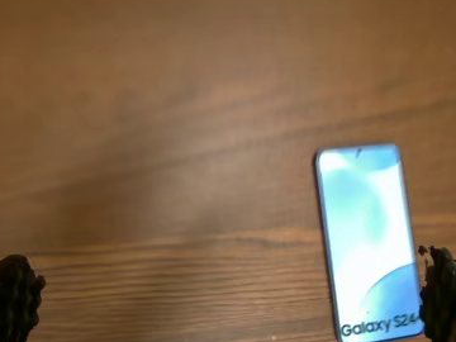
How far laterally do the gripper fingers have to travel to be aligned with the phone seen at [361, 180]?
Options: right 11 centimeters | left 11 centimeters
right 11 centimeters
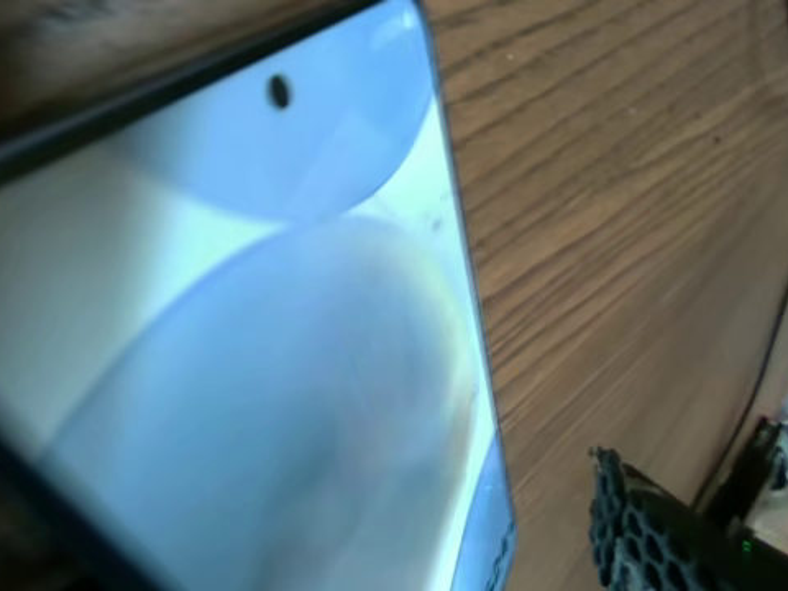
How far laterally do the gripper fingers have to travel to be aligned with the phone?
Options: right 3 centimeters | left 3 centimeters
left 3 centimeters
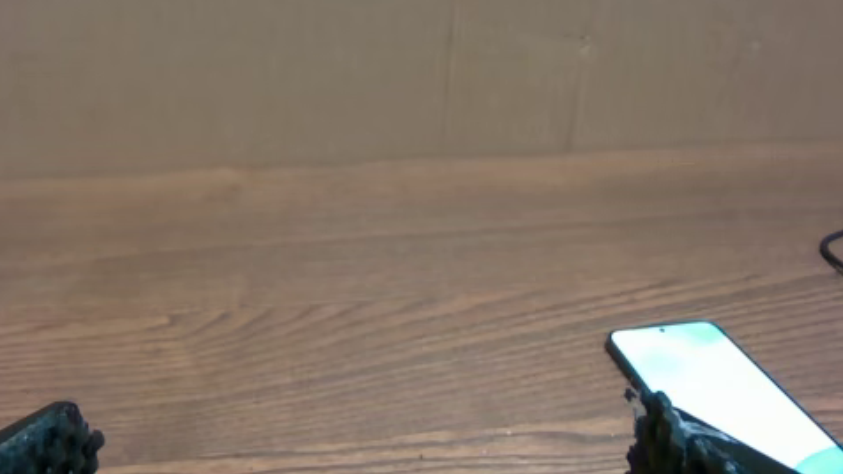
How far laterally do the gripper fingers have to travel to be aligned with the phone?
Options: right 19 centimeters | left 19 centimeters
right 19 centimeters
